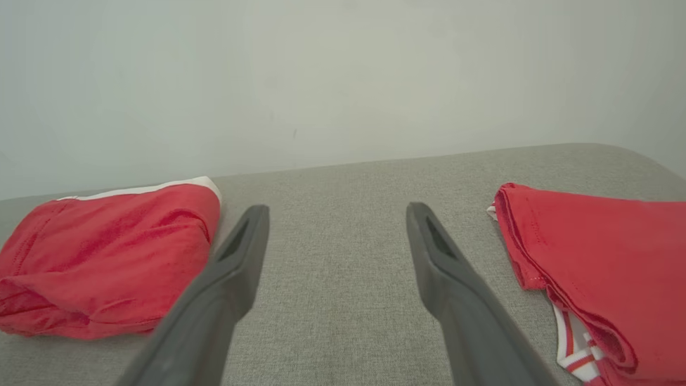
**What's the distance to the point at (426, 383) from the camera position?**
Maybe 7.5 inches.

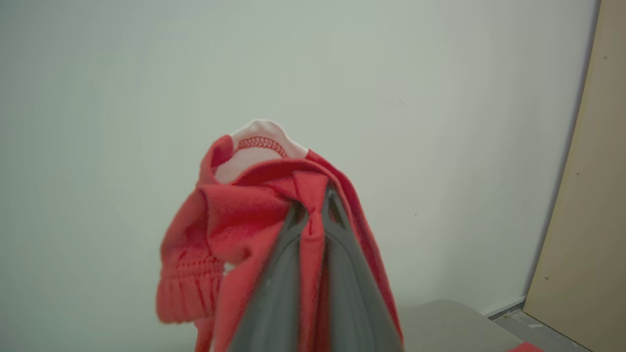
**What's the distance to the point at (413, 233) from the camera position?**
Maybe 27.0 inches.

